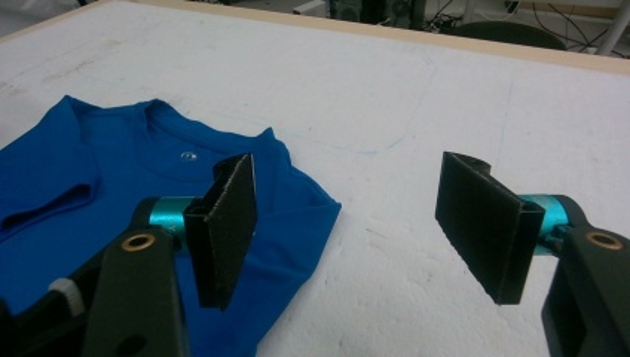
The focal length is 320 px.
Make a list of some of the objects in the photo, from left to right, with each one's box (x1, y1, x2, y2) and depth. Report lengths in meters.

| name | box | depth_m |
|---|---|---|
| blue t-shirt | [0, 97, 340, 357] | 0.250 |
| black round chair | [446, 21, 566, 51] | 0.878 |

